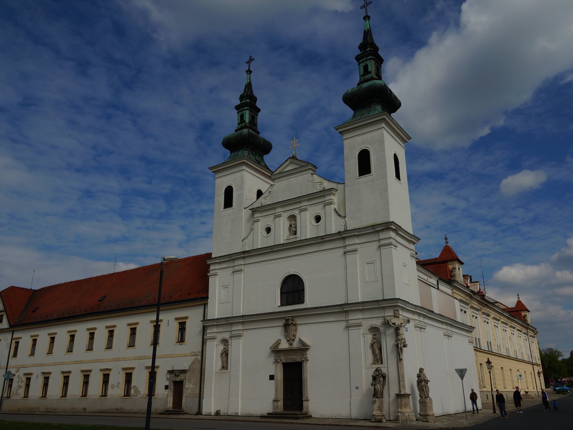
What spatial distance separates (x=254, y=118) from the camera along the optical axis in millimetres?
35831

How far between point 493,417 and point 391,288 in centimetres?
944

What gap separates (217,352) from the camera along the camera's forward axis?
29.8 meters

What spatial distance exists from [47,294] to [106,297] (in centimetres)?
1078

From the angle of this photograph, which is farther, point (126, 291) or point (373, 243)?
point (126, 291)

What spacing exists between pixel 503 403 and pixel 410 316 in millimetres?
7255

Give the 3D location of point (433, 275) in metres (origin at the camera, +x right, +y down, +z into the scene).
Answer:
(9.76, 3.98, 32.79)

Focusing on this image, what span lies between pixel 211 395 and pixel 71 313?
17317mm

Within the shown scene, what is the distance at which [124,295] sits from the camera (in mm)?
38399

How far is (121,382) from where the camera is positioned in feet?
113

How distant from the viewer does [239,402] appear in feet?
90.9

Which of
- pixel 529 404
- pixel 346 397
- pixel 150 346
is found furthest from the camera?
pixel 529 404

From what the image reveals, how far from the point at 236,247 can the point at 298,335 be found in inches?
294

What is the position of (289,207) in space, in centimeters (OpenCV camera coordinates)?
(20, -46, 2953)

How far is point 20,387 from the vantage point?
40.3 metres

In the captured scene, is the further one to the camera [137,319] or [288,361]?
[137,319]

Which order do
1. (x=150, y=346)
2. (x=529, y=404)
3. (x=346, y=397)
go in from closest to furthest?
(x=346, y=397)
(x=150, y=346)
(x=529, y=404)

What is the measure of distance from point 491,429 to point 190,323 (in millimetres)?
19463

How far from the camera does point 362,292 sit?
996 inches

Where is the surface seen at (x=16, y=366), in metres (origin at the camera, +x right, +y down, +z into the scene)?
(-22.37, 12.52, 41.62)

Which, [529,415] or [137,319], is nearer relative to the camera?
[529,415]

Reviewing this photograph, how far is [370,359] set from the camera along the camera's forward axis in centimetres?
2408

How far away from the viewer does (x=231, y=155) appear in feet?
113
